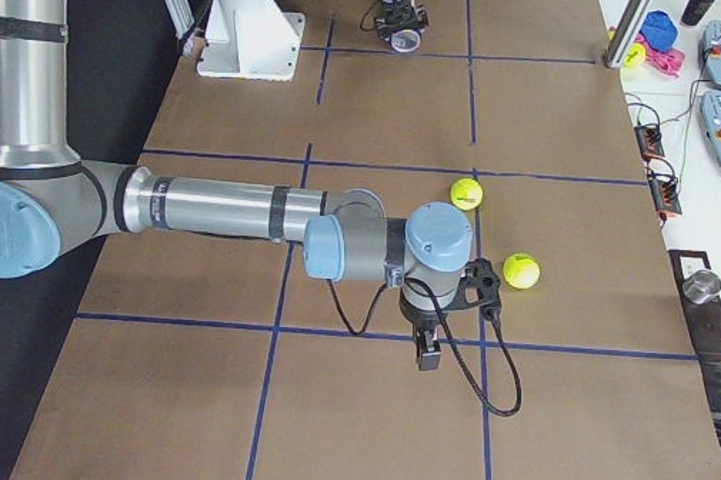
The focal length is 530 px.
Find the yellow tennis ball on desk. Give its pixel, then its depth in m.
(637, 55), 1.548 m
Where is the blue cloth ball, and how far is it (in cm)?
(658, 29), 167.0 cm
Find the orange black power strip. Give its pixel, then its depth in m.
(648, 137), 1.382 m
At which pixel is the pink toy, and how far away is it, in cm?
(670, 62), 157.1 cm
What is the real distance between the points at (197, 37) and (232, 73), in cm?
15.9
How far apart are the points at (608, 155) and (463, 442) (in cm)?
74.6
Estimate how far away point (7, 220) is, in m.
0.559
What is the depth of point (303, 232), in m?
0.730
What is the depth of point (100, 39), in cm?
120.0
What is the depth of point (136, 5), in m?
1.370
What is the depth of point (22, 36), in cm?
55.4
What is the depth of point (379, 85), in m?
1.402
